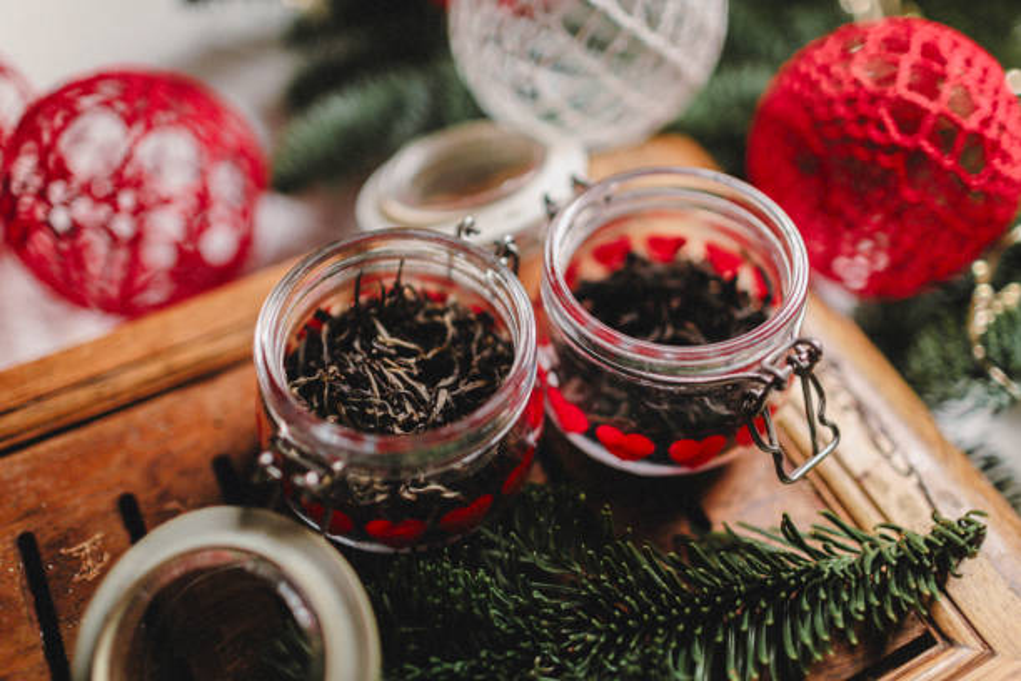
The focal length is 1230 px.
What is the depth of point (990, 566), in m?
0.377
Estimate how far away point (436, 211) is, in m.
0.449
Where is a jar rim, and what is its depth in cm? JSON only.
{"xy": [417, 441], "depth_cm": 33.1}
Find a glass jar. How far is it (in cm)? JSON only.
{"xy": [382, 463], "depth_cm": 33.3}
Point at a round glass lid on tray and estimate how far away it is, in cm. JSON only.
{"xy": [471, 181], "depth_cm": 47.7}
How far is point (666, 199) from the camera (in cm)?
41.5
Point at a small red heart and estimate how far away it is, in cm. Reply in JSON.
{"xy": [396, 531], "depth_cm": 35.7}
